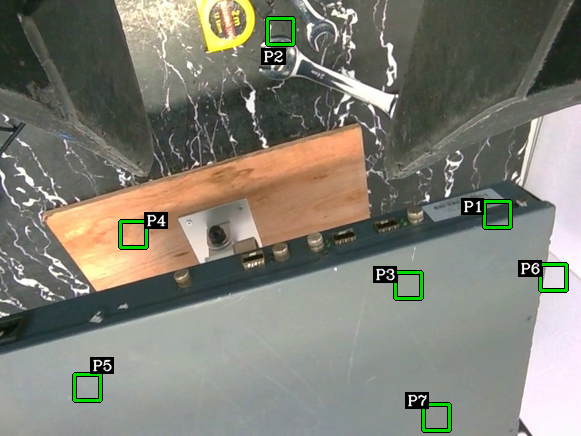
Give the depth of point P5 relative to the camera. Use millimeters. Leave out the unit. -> 264
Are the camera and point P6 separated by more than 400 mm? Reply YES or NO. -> YES
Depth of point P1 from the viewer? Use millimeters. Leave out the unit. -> 253
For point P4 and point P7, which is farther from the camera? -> point P4
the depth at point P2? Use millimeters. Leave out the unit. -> 436
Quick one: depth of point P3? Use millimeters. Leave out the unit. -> 262
